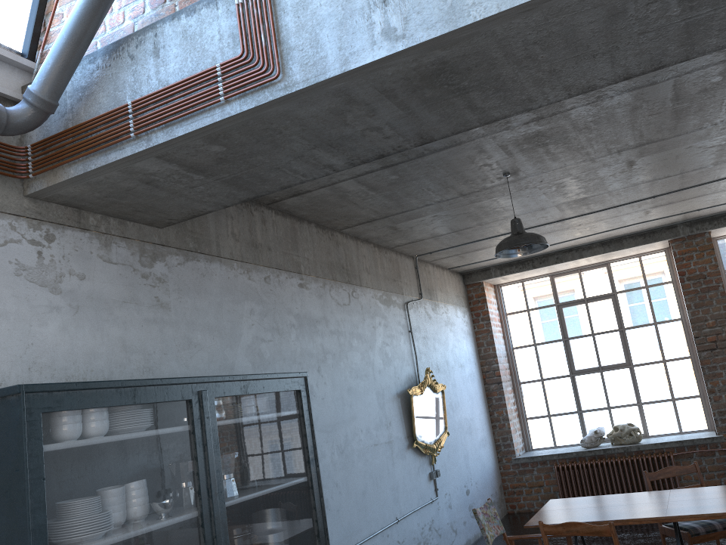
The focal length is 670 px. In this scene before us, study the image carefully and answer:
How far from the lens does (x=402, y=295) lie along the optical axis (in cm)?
861

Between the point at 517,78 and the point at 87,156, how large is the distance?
2.28 metres

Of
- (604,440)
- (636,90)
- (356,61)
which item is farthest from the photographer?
(604,440)

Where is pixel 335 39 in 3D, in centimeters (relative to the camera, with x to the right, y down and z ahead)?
(-12, -104, 299)

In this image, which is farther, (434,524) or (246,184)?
(434,524)

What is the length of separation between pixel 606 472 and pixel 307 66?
8.67 meters

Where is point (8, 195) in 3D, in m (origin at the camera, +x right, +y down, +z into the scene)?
(-1.96, -0.43, 3.72)

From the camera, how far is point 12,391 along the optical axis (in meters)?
2.87

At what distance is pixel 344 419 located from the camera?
21.5ft

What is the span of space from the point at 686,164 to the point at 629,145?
1267 mm

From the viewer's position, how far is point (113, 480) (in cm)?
323

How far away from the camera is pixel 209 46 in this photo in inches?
130

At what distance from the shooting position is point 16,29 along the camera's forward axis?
396 centimetres

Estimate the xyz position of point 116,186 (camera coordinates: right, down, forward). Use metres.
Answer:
(-1.42, -0.50, 3.87)

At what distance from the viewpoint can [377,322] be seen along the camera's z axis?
774 centimetres

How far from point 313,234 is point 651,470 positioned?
6.25m

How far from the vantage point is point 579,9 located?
272cm

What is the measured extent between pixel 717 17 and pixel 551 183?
386cm

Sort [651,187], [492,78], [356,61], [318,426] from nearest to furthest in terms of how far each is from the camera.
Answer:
1. [356,61]
2. [492,78]
3. [318,426]
4. [651,187]

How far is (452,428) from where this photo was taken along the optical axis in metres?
9.18

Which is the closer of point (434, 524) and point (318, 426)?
point (318, 426)

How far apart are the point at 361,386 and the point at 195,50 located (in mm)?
4413

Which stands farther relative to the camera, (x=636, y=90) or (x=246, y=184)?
(x=636, y=90)
